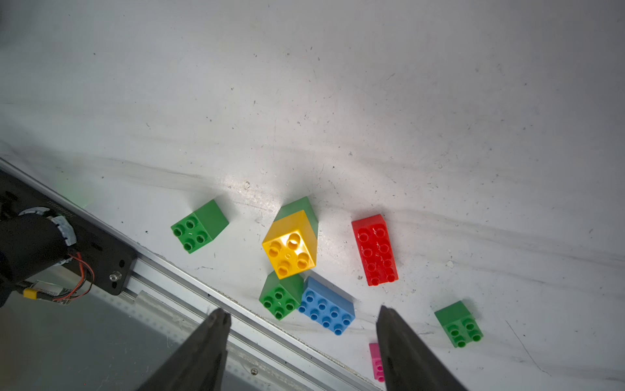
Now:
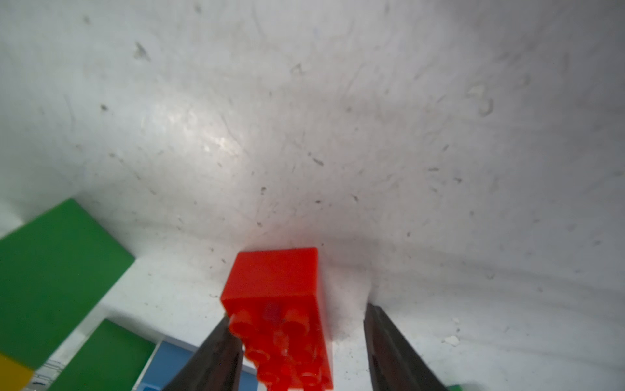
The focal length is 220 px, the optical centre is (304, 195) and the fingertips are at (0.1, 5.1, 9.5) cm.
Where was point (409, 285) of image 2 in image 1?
[426, 230]
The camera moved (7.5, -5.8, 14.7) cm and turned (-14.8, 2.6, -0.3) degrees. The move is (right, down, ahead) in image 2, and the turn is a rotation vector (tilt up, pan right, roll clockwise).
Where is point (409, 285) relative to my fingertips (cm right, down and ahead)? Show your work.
Match in image 1: (426, 230)
Lens distortion: small
With the camera's turn undone = (426, 230) rotated by (14.8, -2.6, 0.3) degrees = (412, 173)
Disparity in y = 173 - 285 = -112 px
Pixels from centre = 173 - 195 = -22 px
Depth = (focal length * move down - pixels from centre * move ahead) / disparity = (220 * (-5.8) - (-22) * 14.7) / (-112) = (-1276 - (-323.4)) / (-112) = -952.6 / (-112) = 8.5 cm
Right of the camera: about 4.1 cm
Down from the camera: about 3.2 cm
Offset = (right, down, depth) - fingertips = (4.1, 3.2, 8.5) - (0.1, 5.1, 9.5) = (4.0, -1.9, -1.0) cm
Between the fingers? no
